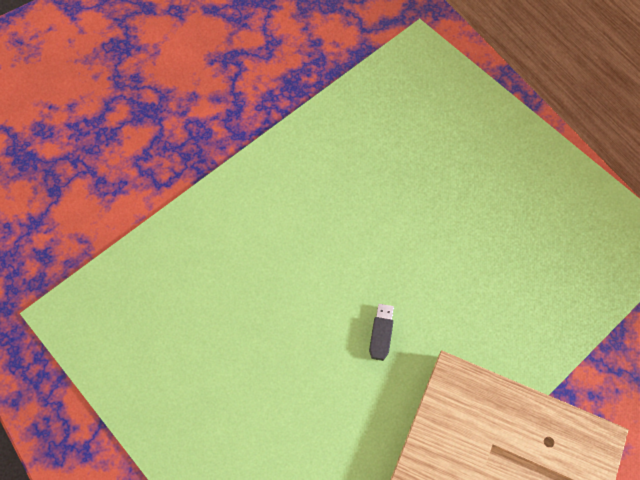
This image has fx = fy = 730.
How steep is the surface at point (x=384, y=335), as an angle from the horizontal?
0°
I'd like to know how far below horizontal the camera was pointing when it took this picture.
65°
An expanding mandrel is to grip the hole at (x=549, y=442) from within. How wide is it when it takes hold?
8 mm
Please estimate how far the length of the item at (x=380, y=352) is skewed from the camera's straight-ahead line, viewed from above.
9°
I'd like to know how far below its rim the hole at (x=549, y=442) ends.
6 mm
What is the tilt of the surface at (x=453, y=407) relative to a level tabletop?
0°
